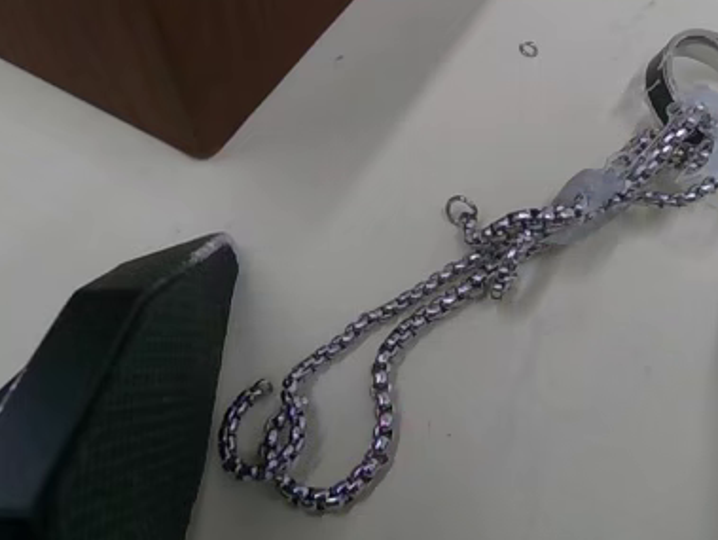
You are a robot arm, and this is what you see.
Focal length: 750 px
Prompt: Can you tell how far the spot at (614, 520) is from the camera in meters?
Response: 0.085

Prompt: Compared with the spot at (141, 196), is the spot at (287, 504) closer to the camera? Answer yes or no.
Response: yes

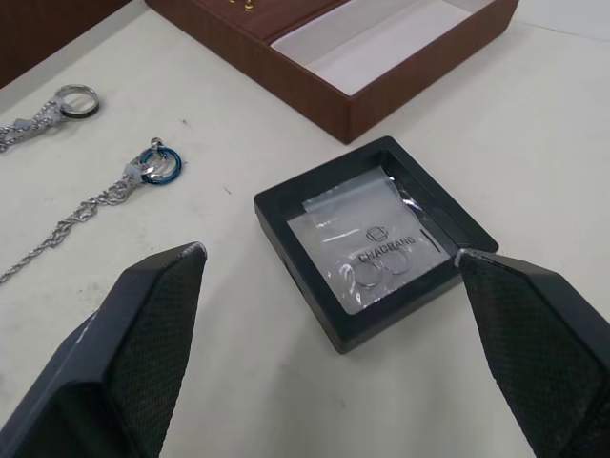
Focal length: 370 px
Prompt: Can you tell how far the case near (376, 239) is from the camera in meters?
Response: 0.152

Prompt: Compared with the spot at (495, 42), is the spot at (219, 214) closer to the camera? Answer yes or no.
Response: yes

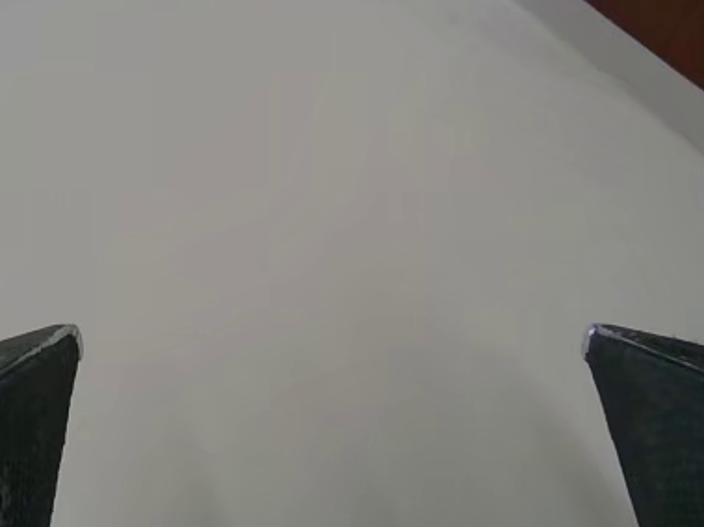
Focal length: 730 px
Prompt: Can you tell how far the spot at (378, 516) is from the camera in meters?
Response: 0.142

Prompt: Compared with the spot at (182, 520), is the spot at (26, 433) closer to the camera? Answer yes or no.
Response: yes

